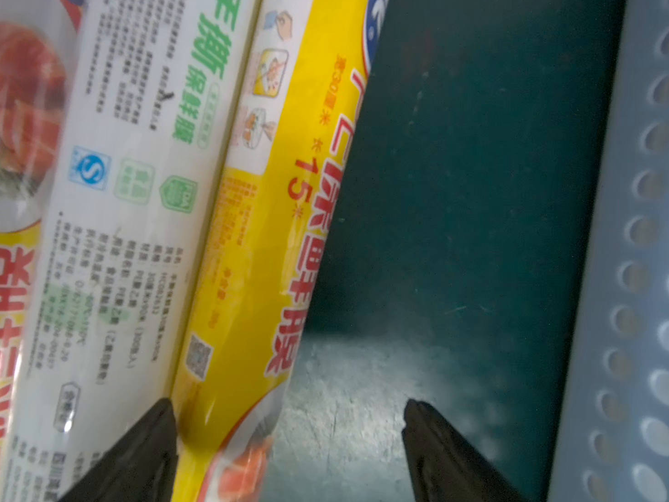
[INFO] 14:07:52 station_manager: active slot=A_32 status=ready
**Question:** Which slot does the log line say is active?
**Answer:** The active slot is A_32.

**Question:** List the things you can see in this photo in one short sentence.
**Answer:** There are long yellow and white packages, a dark green surface, a grey panel with round holes, and two dark gripper tips.

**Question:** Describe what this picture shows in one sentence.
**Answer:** Long printed packages with Chinese writing lie side by side on a dark green surface, with a perforated grey piece on the right and dark gripper tips at the bottom edge.

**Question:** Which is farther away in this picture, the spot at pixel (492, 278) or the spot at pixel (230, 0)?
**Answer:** spot at pixel (492, 278)

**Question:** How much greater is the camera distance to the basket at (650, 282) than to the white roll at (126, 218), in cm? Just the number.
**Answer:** 4.1

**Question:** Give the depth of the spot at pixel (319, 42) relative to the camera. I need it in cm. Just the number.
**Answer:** 8.0

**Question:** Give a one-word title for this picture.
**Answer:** Packages

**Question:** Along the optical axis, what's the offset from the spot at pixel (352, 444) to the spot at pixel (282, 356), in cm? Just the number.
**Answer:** -4.2

